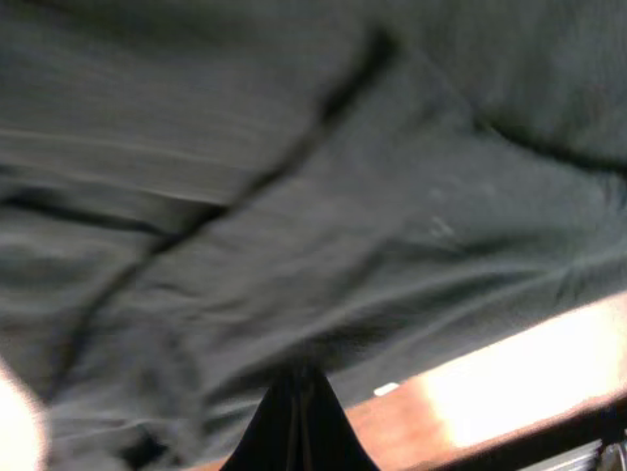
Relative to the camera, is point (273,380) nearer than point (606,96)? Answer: No.
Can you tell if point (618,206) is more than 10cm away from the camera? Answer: Yes.
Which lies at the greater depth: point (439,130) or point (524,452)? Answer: point (524,452)
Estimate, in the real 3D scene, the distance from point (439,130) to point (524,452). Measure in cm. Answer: 29.9
